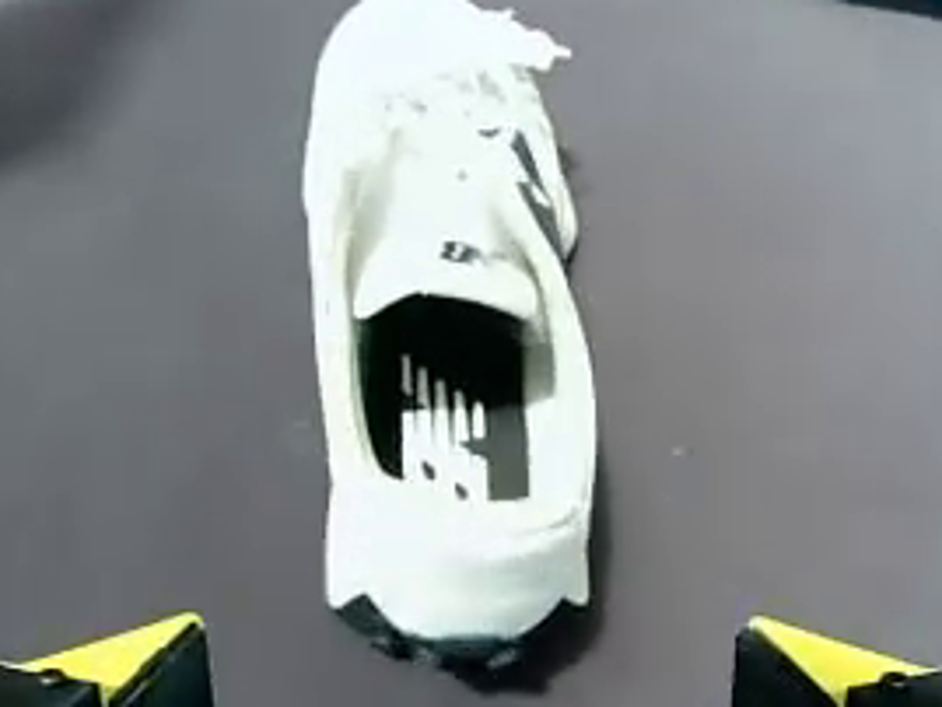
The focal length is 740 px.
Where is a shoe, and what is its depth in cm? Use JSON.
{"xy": [442, 323], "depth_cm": 25.7}
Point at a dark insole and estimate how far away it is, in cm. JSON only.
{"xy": [442, 397], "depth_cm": 24.8}
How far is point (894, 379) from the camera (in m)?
0.30
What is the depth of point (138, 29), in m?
0.38
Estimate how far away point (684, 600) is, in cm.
26.0
